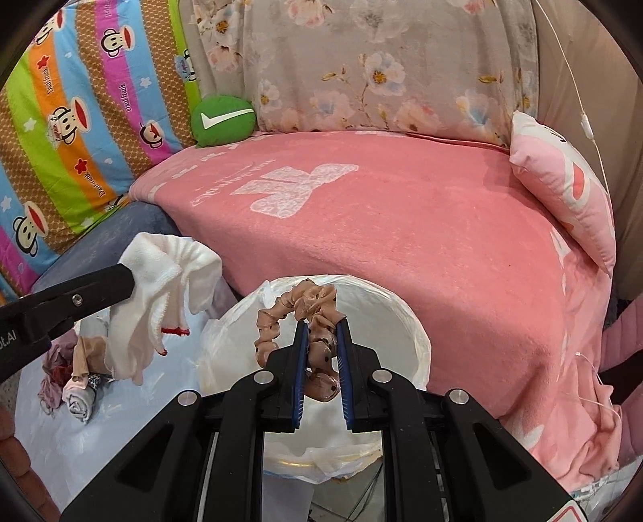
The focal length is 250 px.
Distance from camera: which is greater, the spot at pixel (466,80) or the spot at pixel (440,423)? The spot at pixel (466,80)
Where in the image do you see the white bag, and how far from the camera (in millimetres)? Answer can't see it if you can't see it. (406,321), 275 millimetres
Tell me the distance from the viewpoint to the pink blanket near (402,225). Answer can't see it if you can't see it. 371 millimetres
Depth estimate for the green round cushion, please. Answer can't see it if you can't see it. 1023 millimetres
